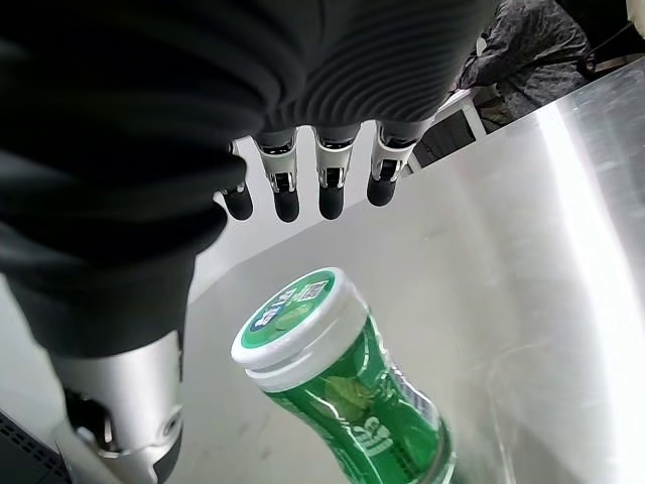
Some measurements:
Could you check which is nearer to the camera, pixel x=579, y=252 or pixel x=67, y=297?
=> Pixel x=67, y=297.
Hey, which is nearer the camera, pixel x=202, y=262 or pixel x=112, y=405?
=> Pixel x=112, y=405.
Say the depth of pixel x=465, y=55. Answer in inches.
=> ~3 in.
What's the distance to pixel x=411, y=190 from the camera position? Answer in inches.
=> ~19 in.
Pixel x=112, y=405 from pixel x=465, y=55, distance? Answer in inches.
=> ~4 in.
